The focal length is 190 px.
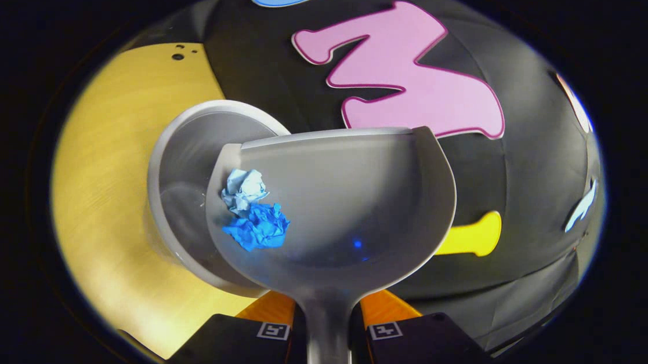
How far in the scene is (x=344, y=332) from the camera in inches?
2.62

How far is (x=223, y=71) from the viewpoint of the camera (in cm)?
38.8

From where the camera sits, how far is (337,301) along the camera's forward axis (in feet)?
0.298

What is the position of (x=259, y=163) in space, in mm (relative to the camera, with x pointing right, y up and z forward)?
(-63, 22, 175)

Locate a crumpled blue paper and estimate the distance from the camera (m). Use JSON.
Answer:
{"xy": [257, 226], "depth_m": 0.140}

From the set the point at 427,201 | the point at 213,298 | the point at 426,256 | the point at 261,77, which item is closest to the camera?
the point at 426,256

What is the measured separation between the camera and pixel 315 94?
324 mm

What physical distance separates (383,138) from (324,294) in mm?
159

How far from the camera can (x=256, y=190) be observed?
0.161 metres

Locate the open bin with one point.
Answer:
[185,168]

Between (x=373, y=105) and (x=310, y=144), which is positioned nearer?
(x=310, y=144)

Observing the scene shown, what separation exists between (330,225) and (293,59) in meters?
0.368

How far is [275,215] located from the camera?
15.2 centimetres

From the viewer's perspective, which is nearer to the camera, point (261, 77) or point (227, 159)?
point (227, 159)

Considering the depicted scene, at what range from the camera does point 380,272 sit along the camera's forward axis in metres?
0.109

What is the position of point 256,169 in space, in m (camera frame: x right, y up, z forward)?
(-0.066, 0.015, 0.174)

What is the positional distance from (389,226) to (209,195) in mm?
153

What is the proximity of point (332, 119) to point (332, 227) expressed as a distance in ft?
0.854

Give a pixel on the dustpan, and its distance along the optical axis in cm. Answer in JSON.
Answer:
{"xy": [359, 197], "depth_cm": 15.6}

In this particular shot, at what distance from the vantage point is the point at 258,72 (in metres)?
0.350
